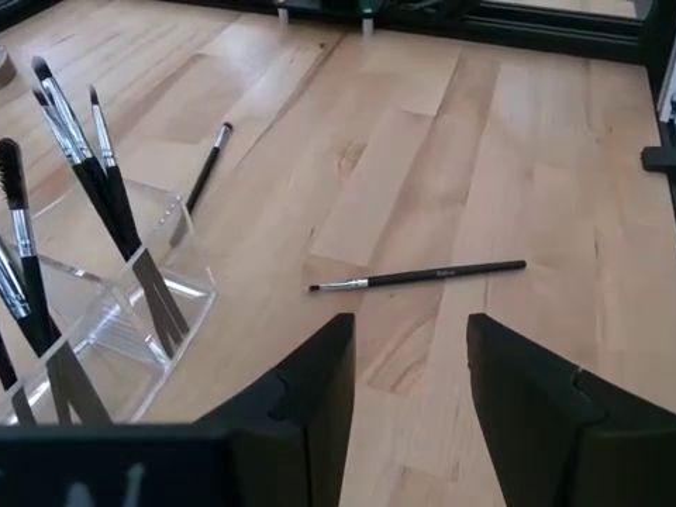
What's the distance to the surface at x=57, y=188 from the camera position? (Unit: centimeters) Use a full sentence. From the lens, the surface at x=57, y=188 is about 36.8 centimeters away.
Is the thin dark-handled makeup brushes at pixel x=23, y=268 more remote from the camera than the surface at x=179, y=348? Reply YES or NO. NO
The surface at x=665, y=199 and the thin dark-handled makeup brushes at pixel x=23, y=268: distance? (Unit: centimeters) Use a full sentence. A straight line from the surface at x=665, y=199 to the thin dark-handled makeup brushes at pixel x=23, y=268 would be 40.9 centimeters long.
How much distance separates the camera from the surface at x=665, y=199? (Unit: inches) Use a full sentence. Along the camera's viewing axis, the surface at x=665, y=199 is 13.0 inches out.
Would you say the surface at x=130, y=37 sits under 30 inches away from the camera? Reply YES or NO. YES
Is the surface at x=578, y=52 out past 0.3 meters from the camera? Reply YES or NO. YES
